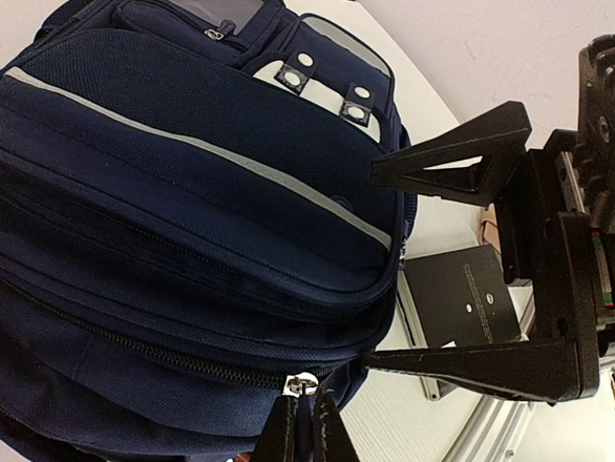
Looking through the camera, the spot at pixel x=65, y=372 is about 103 mm away.
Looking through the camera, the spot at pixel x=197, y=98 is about 196 mm away.
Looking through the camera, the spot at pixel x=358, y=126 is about 277 mm away.
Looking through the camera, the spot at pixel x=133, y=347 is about 107 mm away.
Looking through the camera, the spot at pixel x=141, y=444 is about 110 mm away.
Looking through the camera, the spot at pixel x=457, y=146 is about 148 mm away.
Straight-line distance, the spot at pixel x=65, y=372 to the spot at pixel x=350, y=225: 135 mm.
